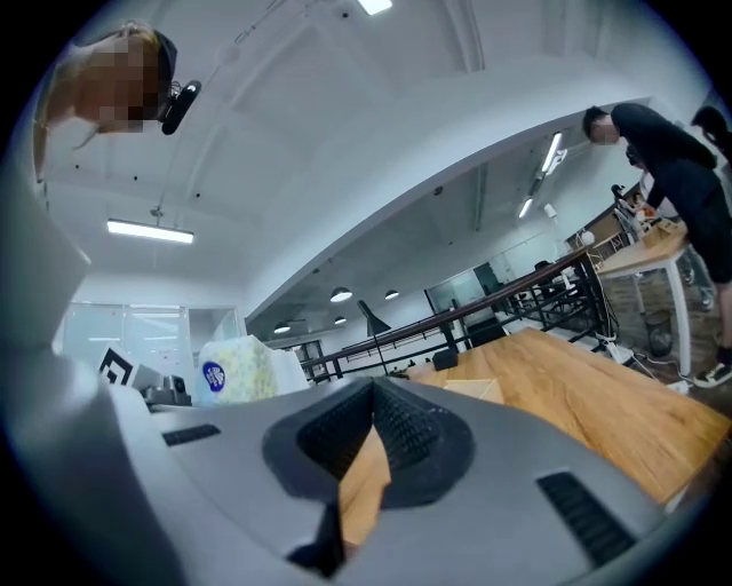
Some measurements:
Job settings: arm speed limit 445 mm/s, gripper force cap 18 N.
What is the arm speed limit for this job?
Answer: The arm speed limit is 445 mm/s.
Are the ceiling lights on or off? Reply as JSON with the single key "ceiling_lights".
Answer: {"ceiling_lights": "on"}
Less than 0.2 meters from the camera: is that where the container near [472, 387] is?
Answer: no
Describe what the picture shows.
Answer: A fisheye view past a grey gripper shows a wooden table in a bright, white-ceilinged indoor workspace, with a railing behind it and people at the upper left and on the right.
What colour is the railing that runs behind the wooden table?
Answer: The railing is dark brown.
